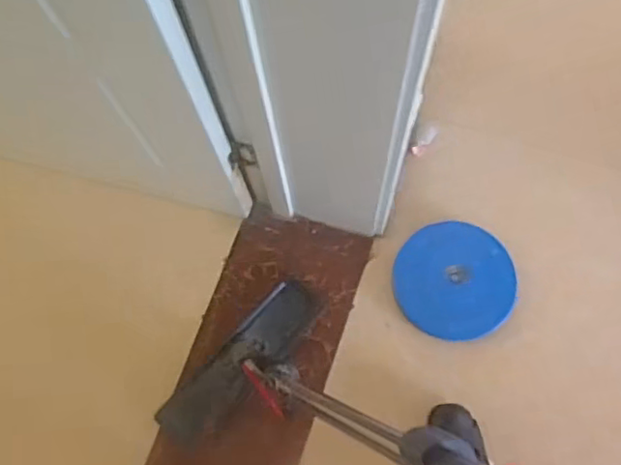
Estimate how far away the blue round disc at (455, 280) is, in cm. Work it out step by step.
Endpoints: (391, 280), (518, 281)
True size: about 26.6 cm
Size in pixels = sqrt((518 - 391)^2 + (281 - 280)^2) = 127 px
Focal length: about 610 px
Distance from the camera = focal length * true size / size in pixels = 610 * 26.6 / 127 = 127.8 cm
